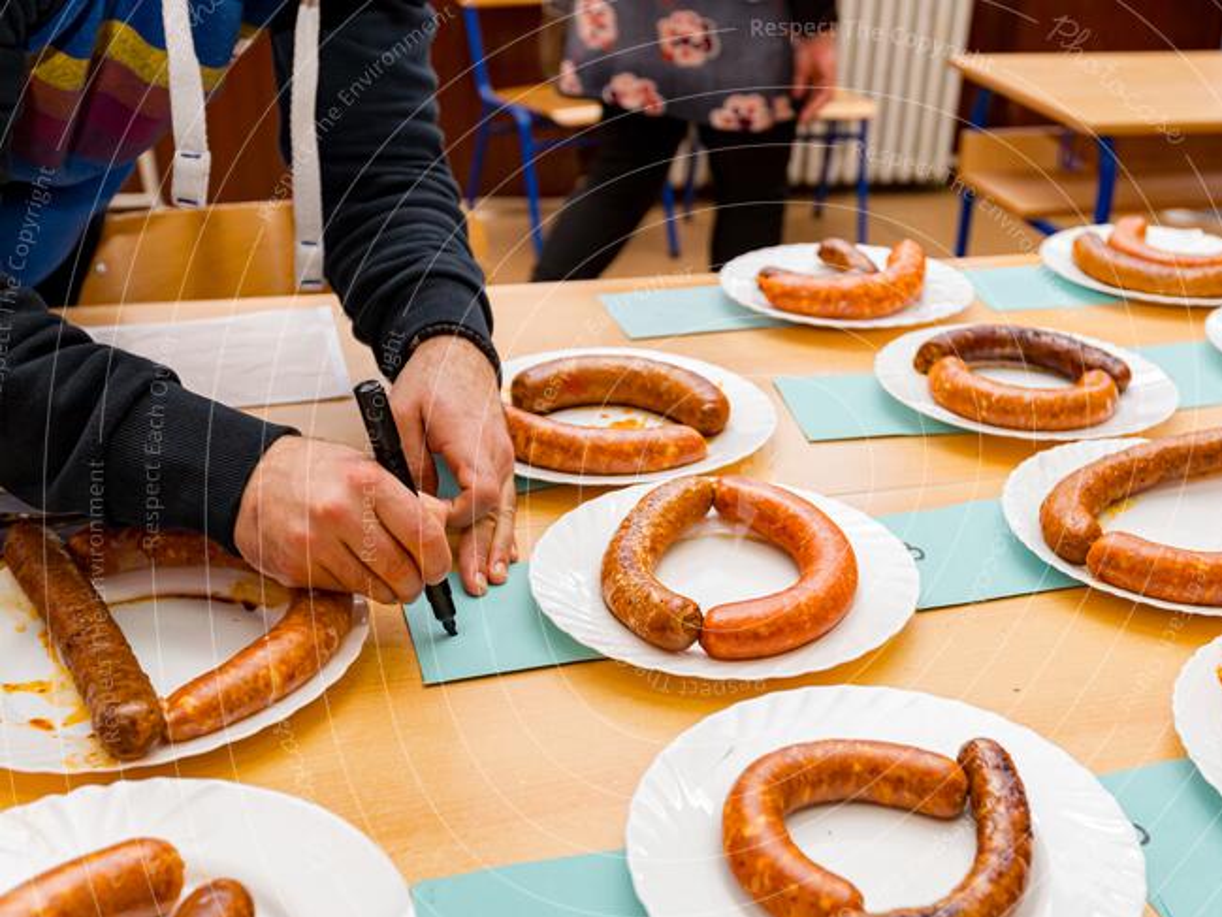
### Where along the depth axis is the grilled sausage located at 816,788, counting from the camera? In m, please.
Close to 0.910 m.

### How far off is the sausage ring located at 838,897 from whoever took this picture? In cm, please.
Around 83.7 cm.

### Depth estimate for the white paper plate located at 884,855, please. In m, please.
Roughly 0.898 m from the viewpoint.

